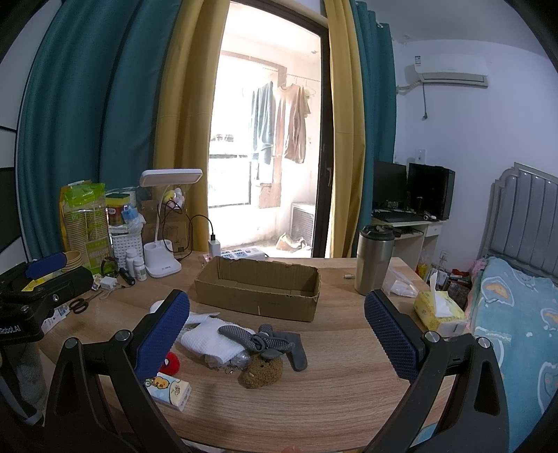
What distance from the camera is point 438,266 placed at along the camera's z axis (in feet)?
5.588

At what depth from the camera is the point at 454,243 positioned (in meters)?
1.543

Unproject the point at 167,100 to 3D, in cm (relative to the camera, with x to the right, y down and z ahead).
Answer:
(-39.0, -45.6, 60.2)

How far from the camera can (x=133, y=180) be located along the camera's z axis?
69.0cm

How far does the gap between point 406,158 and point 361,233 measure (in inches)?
76.22

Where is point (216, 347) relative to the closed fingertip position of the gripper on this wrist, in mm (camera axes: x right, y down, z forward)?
(-88, 141, 145)

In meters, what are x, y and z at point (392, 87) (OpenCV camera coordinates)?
(0.971, -1.164, 1.312)

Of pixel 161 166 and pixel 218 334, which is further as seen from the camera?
pixel 161 166

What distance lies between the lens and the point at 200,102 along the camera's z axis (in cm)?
64.6

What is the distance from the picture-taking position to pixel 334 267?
64.7 cm

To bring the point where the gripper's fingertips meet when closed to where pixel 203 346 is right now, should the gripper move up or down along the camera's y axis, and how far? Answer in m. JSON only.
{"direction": "down", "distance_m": 0.144}

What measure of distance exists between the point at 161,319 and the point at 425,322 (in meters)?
0.469

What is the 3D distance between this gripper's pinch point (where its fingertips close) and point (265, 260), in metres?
0.569

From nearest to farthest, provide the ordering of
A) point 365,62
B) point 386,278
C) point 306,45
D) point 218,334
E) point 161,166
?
point 218,334 < point 386,278 < point 161,166 < point 365,62 < point 306,45

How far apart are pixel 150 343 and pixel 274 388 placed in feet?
0.891

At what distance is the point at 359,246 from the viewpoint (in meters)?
0.485

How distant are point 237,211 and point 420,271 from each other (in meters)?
2.105

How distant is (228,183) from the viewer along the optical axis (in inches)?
94.84

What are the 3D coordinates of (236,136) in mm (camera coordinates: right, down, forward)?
(-370, -869, 1901)

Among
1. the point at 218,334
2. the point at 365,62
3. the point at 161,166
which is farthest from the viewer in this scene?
the point at 365,62

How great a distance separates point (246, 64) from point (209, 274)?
2.040 metres

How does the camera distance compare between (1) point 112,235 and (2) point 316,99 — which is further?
(2) point 316,99

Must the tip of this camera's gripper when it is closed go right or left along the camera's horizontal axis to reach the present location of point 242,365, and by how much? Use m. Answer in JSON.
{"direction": "left", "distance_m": 0.053}

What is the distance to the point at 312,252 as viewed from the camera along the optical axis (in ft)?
5.133

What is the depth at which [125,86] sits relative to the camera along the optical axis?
19.99 inches

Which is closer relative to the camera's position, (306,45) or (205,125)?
(205,125)

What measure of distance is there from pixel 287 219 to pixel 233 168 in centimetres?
97.4
